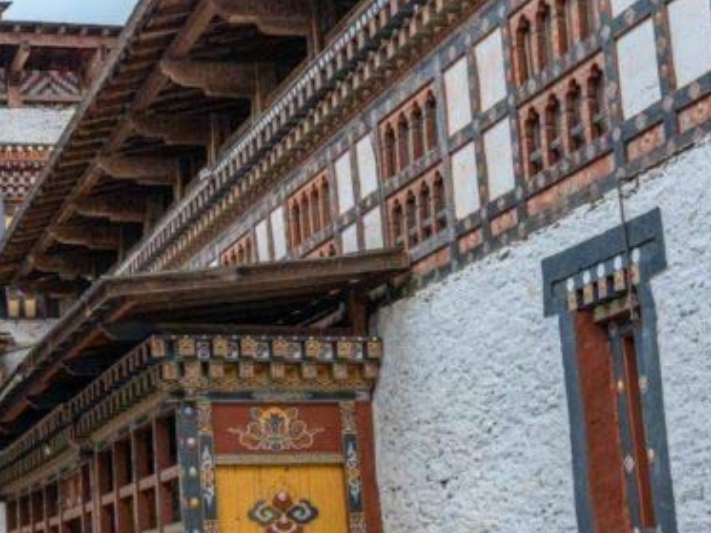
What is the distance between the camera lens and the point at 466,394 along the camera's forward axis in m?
10.0

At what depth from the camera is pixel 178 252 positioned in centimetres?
1654

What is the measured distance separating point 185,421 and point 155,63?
16.8 ft

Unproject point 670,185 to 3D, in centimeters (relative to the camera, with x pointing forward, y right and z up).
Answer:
(815, 167, 43)

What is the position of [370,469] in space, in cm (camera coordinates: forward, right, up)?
(1097, 11, -150)

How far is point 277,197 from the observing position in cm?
1364

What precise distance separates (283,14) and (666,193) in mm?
5665

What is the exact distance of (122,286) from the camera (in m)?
9.92

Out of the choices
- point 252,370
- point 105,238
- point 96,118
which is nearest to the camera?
point 252,370

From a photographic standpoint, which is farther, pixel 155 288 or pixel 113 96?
pixel 113 96

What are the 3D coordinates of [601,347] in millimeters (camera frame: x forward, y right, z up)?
(8943, 1447, -483)

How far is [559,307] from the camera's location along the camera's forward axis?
9.11 meters

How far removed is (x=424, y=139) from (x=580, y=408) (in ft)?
9.30

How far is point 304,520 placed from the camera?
34.7ft

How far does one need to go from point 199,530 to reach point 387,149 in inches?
130

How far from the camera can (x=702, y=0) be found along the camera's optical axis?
8.03m

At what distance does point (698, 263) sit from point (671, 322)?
14.8 inches

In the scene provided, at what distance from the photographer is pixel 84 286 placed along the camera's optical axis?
22.6m

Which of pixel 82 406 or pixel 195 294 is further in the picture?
pixel 82 406

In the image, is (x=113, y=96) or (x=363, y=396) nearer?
(x=363, y=396)

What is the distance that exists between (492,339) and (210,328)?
6.96 ft

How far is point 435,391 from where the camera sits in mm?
10385

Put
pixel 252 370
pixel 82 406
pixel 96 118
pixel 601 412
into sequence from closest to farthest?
1. pixel 601 412
2. pixel 252 370
3. pixel 82 406
4. pixel 96 118
